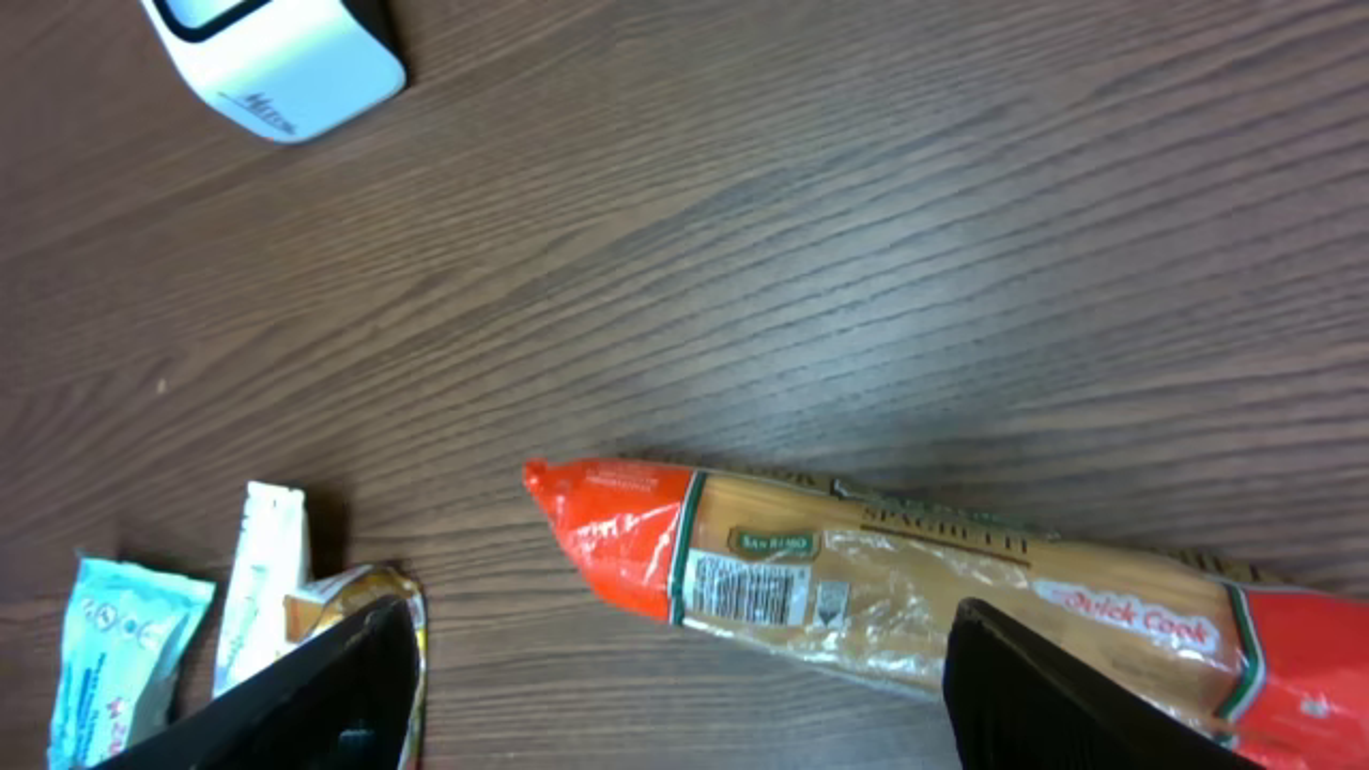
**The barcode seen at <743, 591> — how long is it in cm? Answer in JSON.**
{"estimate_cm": 4.2}

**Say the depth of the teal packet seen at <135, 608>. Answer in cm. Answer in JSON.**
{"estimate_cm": 35.9}

